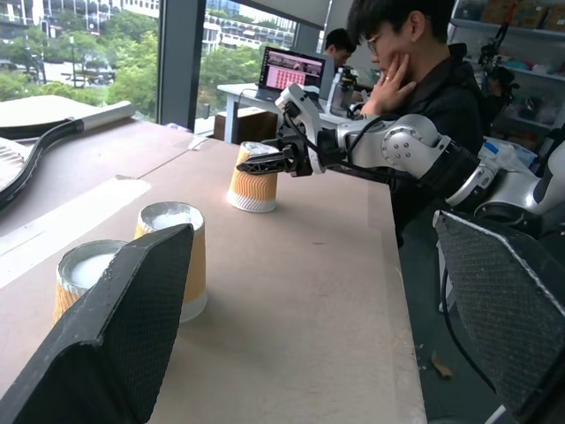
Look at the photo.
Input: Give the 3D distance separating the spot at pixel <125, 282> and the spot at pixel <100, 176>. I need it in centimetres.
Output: 48.1
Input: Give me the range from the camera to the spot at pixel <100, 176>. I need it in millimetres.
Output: 484
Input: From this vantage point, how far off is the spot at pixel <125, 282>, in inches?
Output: 2.6
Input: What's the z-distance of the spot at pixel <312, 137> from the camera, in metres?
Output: 0.445
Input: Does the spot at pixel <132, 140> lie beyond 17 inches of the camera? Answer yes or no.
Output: yes
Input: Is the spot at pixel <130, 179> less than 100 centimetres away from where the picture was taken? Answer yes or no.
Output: yes
